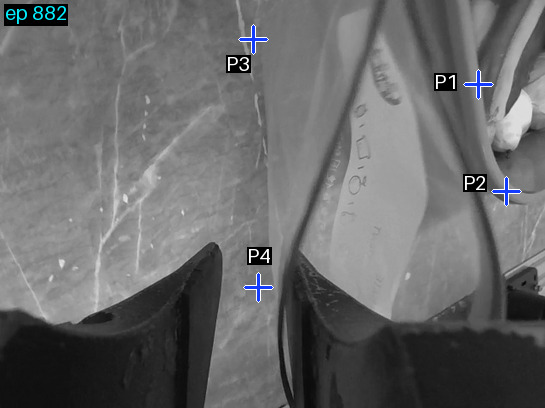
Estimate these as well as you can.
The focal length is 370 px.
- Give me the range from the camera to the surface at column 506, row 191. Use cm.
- Judging by eye, the surface at column 506, row 191 is 26.8 centimeters from the camera.
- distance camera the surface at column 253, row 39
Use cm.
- The surface at column 253, row 39 is at a depth of 34.4 centimeters.
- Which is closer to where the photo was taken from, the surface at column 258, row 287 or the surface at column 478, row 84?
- Out of the surface at column 258, row 287 and the surface at column 478, row 84, closest to the camera is the surface at column 478, row 84.
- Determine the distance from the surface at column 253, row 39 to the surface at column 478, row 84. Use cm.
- As the crow flies, the surface at column 253, row 39 to the surface at column 478, row 84 is 19.9 centimeters.
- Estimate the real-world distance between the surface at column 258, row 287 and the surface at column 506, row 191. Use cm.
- distance from the surface at column 258, row 287 to the surface at column 506, row 191 is roughly 22.6 centimeters
